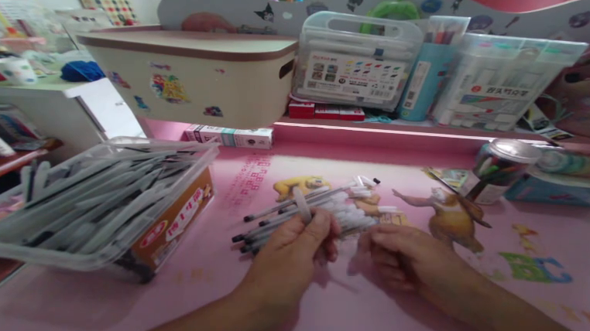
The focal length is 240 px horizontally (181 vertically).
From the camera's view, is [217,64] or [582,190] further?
[582,190]

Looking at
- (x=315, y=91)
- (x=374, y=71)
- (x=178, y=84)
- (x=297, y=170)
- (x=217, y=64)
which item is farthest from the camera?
(x=297, y=170)

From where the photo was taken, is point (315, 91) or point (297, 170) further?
point (297, 170)

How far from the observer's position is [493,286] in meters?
0.226

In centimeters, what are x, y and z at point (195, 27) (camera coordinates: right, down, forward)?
(-16.5, -30.3, 36.4)

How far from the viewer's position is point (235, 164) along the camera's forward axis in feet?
1.604

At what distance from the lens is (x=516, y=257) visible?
32.4 cm

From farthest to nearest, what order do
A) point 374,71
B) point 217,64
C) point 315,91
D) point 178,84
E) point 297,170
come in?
point 297,170 → point 315,91 → point 374,71 → point 178,84 → point 217,64

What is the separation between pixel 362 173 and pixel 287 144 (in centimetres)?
18.7

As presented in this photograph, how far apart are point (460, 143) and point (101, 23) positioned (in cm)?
155.0

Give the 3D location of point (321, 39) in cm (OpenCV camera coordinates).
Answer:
(3.5, -22.7, 28.8)

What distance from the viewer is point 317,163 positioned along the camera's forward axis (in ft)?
1.614

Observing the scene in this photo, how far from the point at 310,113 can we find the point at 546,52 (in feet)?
0.973

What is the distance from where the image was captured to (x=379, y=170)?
0.473m

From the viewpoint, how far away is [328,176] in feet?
1.496

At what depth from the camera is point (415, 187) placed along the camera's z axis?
0.427 metres

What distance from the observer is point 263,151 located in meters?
0.525

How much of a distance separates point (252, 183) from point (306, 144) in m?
0.177

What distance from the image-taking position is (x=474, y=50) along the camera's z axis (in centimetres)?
24.2

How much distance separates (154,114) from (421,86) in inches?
14.64

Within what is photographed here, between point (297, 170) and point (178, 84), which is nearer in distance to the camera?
point (178, 84)

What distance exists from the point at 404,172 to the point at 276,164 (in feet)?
0.831

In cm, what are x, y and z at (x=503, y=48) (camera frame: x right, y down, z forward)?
(23.8, -17.4, 22.4)
